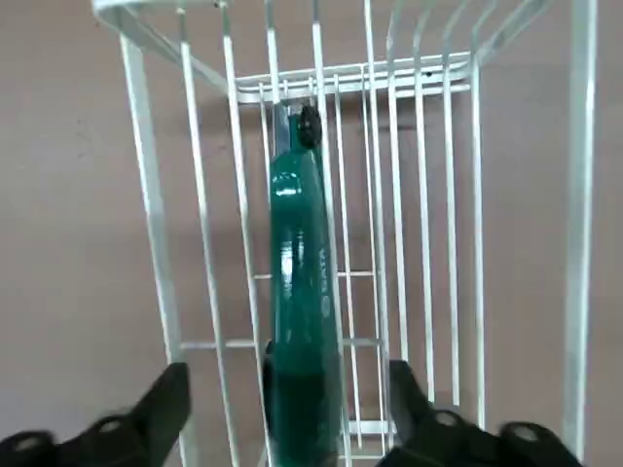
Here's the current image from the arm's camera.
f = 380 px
Estimate the camera's range to the surface at (52, 143). Answer in a sentence.
It's about 13.0 inches away.
Estimate the camera's range to the utility knife at pixel (297, 291). Answer in a sentence.
It's about 5.7 inches away.
Estimate the camera's range to the surface at (494, 24). Answer in a sentence.
It's about 10.9 inches away.
Estimate the camera's range to the surface at (44, 35). Answer in a sentence.
It's about 12.5 inches away.
Estimate the camera's range to the surface at (596, 321). Answer in a sentence.
It's about 11.7 inches away.
Estimate the camera's range to the surface at (275, 341). Answer in a sentence.
It's about 5.8 inches away.
distance from camera to the surface at (549, 169)? Answer in a sentence.
It's roughly 11.2 inches from the lens.
From this vantage point, how far off is the surface at (77, 429)? Tell me briefly.
14.7 inches from the camera.
